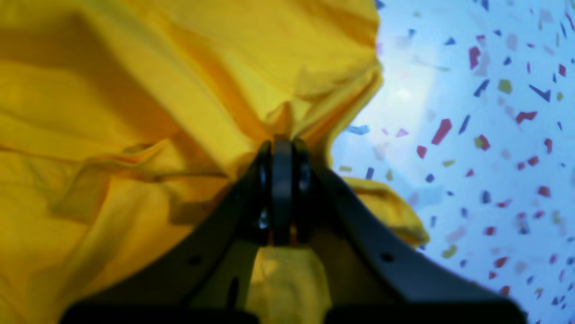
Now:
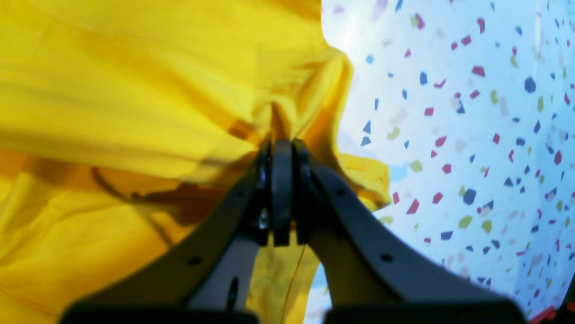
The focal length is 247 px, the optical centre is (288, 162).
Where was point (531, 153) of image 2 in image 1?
out of view
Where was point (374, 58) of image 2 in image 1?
[435, 177]
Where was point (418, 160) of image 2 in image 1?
[475, 281]
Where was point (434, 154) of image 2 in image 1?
[492, 275]
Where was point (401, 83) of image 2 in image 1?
[460, 201]
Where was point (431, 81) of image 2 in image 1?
[492, 200]
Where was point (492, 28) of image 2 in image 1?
[559, 149]
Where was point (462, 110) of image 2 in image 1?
[525, 232]
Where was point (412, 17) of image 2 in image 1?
[475, 140]
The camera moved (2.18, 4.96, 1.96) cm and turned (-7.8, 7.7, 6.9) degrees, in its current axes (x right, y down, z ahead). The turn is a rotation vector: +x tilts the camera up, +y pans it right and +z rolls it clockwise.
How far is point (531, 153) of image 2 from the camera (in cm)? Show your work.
In image 1: out of view, so can't triangulate
Depth by eye ≈ 23.9 cm
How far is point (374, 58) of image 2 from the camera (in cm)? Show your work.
In image 1: (435, 177)
Lens distortion: small
Corrected for the turn = (435, 177) rotated by (7.8, -7.7, -6.9) degrees = (393, 129)
Disparity in y = 129 - 58 = 71 px
Pixels from centre = 129 - 162 = -33 px
Depth = (focal length * move down - pixels from centre * move ahead) / disparity = (247 * 4.96 - (-33) * 1.96) / 71 = (1225.12 - (-64.68)) / 71 = 1289.8 / 71 = 18.2 cm
